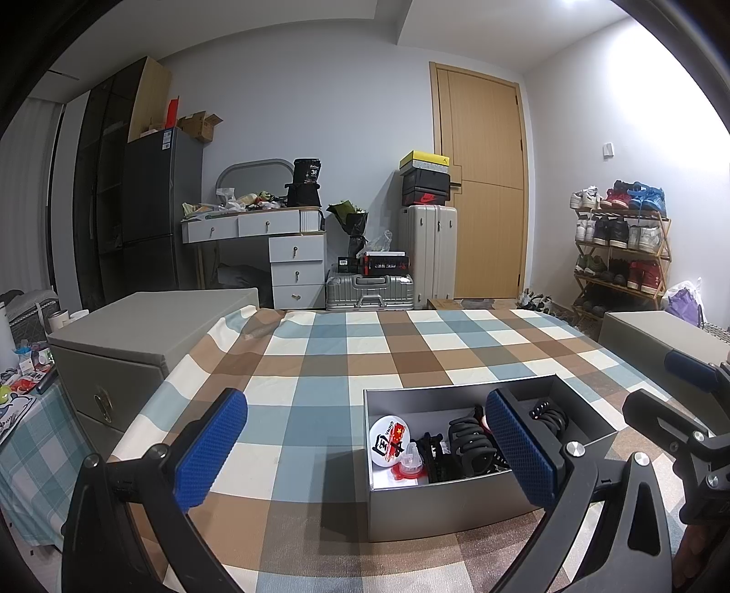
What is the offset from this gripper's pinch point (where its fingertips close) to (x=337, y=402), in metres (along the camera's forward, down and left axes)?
(0.165, 0.064, 0.030)

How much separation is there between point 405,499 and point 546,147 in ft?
8.888

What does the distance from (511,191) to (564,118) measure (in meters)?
0.882

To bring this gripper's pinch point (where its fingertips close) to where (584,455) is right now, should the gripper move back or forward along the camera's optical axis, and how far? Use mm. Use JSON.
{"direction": "back", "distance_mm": 79}

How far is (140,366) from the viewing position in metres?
0.282

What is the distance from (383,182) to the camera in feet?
6.499

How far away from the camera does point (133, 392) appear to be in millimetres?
292

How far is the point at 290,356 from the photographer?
1.308ft

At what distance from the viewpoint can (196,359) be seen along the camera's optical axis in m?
0.334

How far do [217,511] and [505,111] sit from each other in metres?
2.922

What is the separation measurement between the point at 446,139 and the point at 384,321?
2.058 m

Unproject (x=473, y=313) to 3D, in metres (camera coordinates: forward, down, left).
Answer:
(0.588, 0.003, -0.236)

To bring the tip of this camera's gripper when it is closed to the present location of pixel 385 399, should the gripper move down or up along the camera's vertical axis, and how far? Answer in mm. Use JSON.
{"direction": "down", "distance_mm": 33}

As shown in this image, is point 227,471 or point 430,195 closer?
point 227,471

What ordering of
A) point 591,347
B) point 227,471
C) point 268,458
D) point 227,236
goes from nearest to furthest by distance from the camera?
point 227,471 → point 268,458 → point 591,347 → point 227,236

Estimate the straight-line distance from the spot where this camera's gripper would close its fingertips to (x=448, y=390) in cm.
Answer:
10.8

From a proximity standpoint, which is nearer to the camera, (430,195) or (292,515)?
(292,515)

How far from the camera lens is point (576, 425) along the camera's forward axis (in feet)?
0.570

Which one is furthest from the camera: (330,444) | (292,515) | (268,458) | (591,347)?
(591,347)

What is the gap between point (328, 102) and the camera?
173.0 cm

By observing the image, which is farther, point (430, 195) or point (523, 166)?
point (523, 166)

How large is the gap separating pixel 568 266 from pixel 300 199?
2.016m

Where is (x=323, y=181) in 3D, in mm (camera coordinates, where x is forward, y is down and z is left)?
(1931, -978, 316)

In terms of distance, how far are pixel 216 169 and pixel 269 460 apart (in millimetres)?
2308

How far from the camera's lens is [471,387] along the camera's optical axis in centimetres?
21.3

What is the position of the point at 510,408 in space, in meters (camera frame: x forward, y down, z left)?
(0.083, 0.033, -0.050)

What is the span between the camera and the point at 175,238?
4.955 feet
